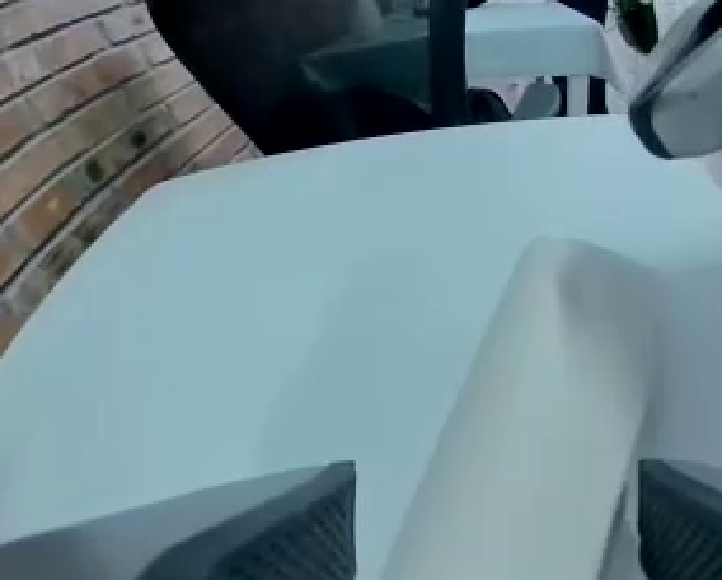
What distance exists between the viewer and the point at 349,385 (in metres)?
0.181

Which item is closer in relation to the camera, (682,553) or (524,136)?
(682,553)

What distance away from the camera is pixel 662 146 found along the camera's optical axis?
0.082m

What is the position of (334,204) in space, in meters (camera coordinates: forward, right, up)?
(0.316, -0.023, 0.068)

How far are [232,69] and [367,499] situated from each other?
65.2 cm

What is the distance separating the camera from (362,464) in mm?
149

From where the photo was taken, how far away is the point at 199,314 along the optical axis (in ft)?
0.870

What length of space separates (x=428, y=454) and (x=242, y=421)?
9.4 cm

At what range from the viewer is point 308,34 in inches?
19.20

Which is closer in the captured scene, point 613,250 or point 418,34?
point 613,250

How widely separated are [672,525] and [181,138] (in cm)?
86.8

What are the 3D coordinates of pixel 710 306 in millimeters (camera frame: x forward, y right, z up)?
(128, 158, -10)

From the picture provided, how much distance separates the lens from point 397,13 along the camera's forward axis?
1.364ft

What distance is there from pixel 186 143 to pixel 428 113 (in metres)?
0.493

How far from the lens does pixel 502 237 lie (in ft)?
0.718

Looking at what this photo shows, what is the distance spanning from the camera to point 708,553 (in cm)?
4.1

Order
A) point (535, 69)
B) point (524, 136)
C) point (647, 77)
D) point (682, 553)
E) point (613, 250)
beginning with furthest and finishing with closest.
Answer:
point (535, 69)
point (524, 136)
point (613, 250)
point (647, 77)
point (682, 553)
